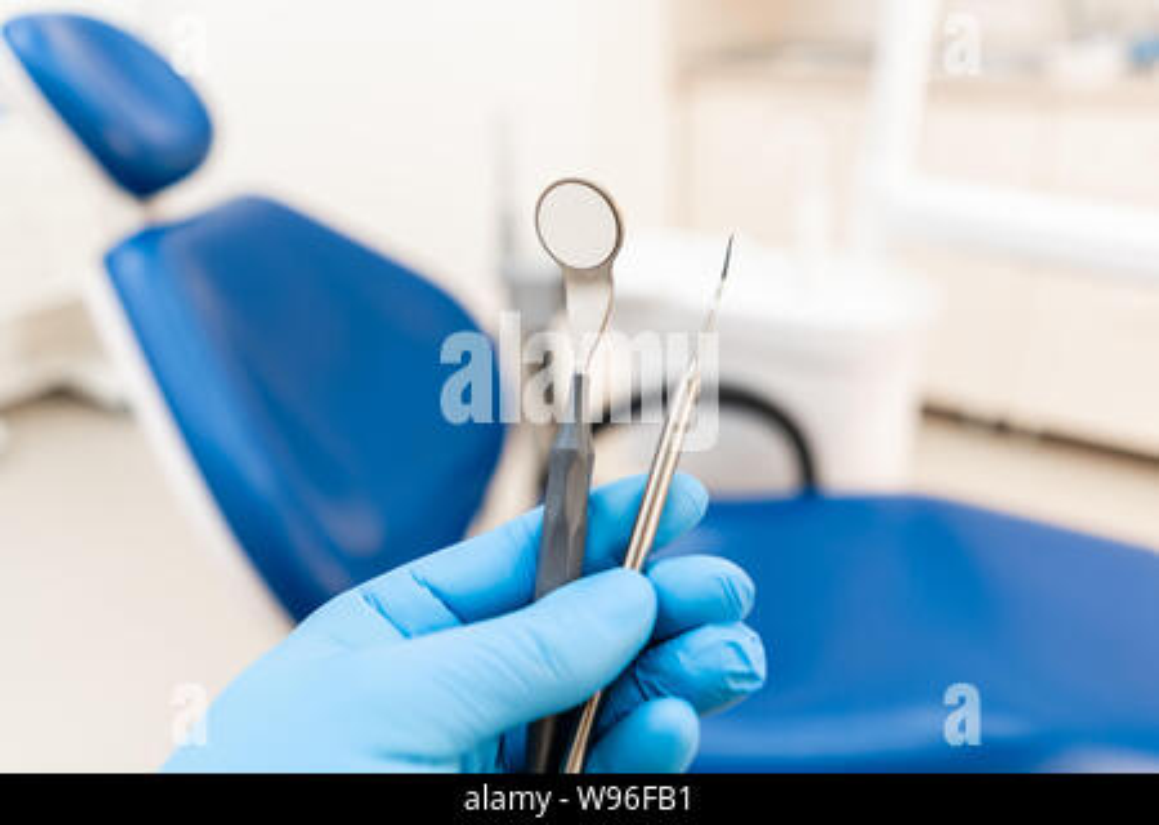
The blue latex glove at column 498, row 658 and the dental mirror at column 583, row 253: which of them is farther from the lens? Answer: the blue latex glove
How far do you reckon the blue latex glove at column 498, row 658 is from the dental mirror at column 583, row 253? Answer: 13.0cm
